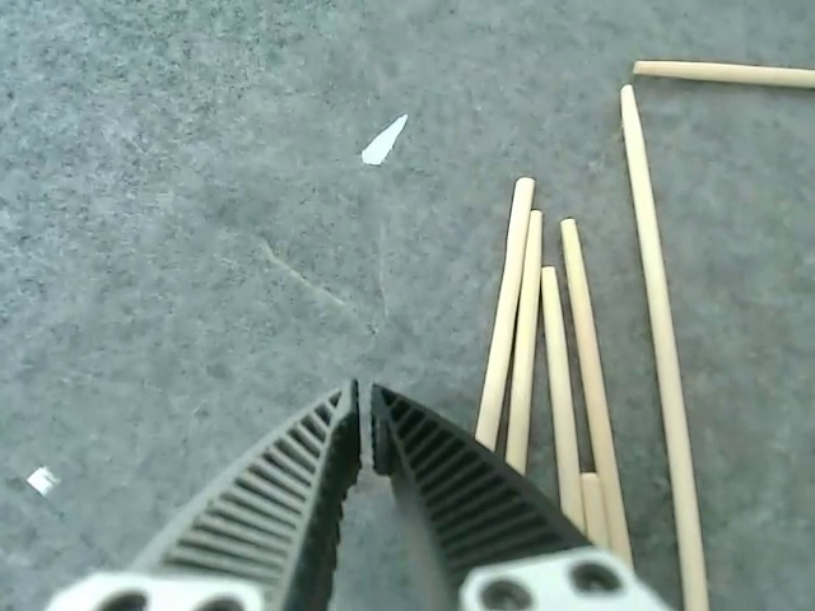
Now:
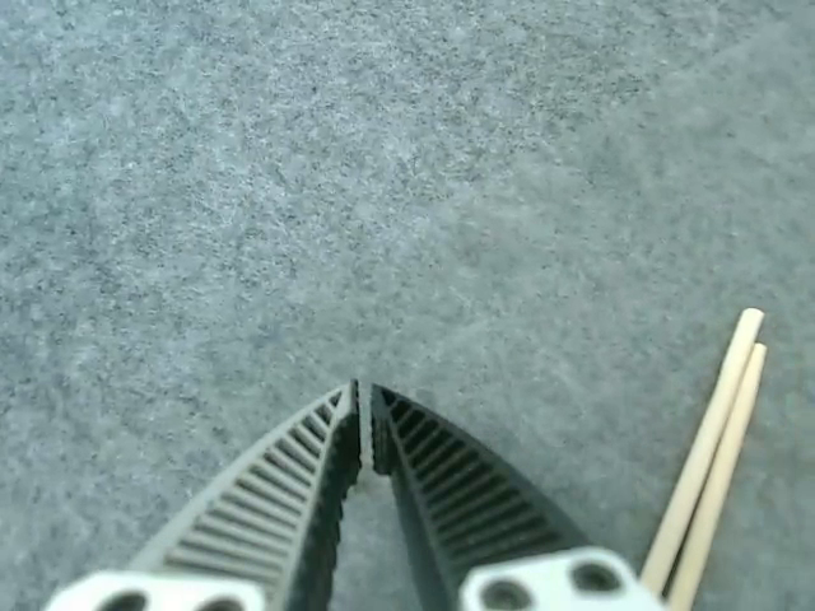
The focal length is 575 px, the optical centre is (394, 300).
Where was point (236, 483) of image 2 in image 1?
on the gripper
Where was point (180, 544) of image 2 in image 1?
on the gripper
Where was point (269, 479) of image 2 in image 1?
on the gripper
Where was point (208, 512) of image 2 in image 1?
on the gripper
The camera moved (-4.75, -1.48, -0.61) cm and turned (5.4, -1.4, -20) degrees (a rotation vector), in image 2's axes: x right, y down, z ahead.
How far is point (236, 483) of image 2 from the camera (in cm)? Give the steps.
Same point in image 1: it moves with the camera, so can't triangulate
Estimated depth ≈ 9.6 cm
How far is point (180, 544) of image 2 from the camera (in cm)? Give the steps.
Same point in image 1: it moves with the camera, so can't triangulate
Estimated depth ≈ 8.3 cm
